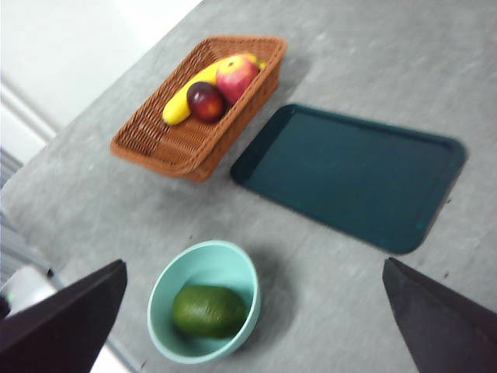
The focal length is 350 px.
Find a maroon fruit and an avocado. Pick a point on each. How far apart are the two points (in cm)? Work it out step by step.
Maroon fruit: at (206, 99), depth ≈ 53.9 cm
Avocado: at (207, 310), depth ≈ 34.2 cm
Difference across the image ≈ 25.5 cm
Depth difference = 53.9 - 34.2 = 19.7 cm
Total distance = √(difference across the image² + depth difference²) = √(25.5² + 19.7²) = 32.2 cm
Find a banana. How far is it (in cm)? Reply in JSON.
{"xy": [178, 107], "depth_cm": 57.3}
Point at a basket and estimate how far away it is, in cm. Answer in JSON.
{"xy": [155, 141], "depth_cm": 59.6}
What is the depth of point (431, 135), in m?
0.421
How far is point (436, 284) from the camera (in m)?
0.099
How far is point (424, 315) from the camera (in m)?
0.096
